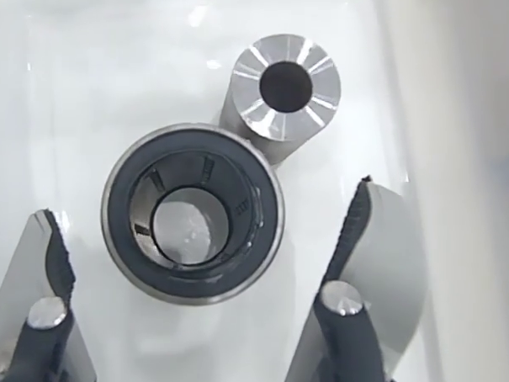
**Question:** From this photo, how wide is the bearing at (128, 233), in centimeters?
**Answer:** 5.0 cm

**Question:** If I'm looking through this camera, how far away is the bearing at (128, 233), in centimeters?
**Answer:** 11.1 cm

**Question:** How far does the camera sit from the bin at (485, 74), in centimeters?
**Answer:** 13.9 cm

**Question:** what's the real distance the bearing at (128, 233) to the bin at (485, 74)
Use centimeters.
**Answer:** 13.6 cm

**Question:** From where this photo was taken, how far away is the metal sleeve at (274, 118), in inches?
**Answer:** 5.3 in

